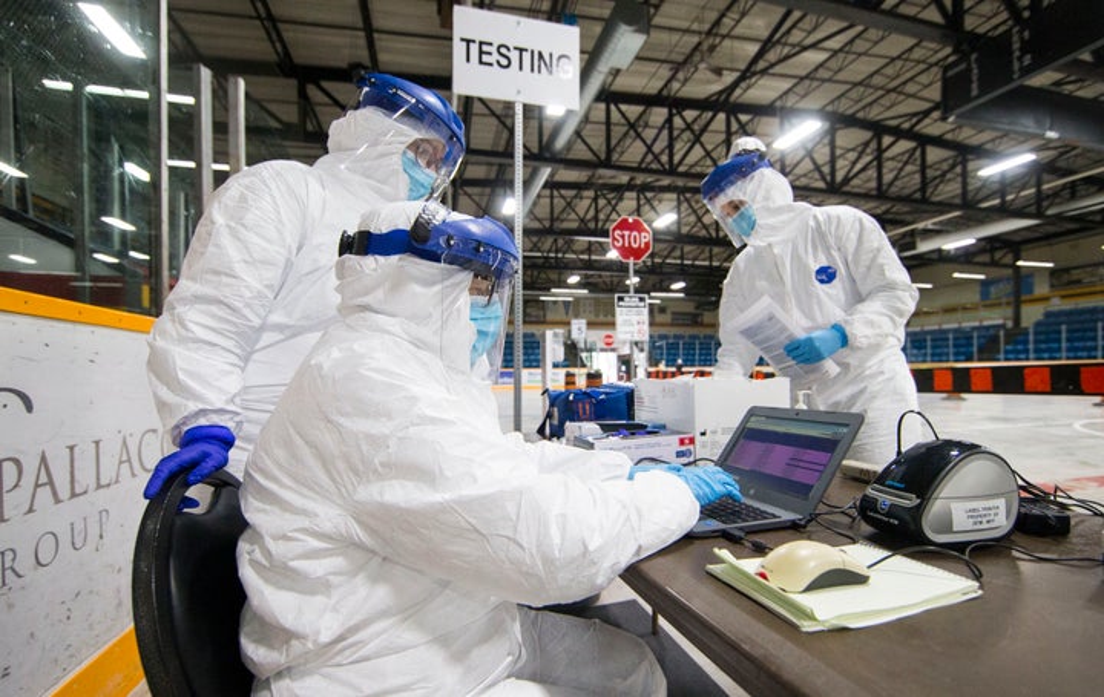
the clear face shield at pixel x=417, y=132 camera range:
128 cm
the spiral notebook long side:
24 cm
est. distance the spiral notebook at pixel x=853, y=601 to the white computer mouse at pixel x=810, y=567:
4 cm
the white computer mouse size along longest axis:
10 cm
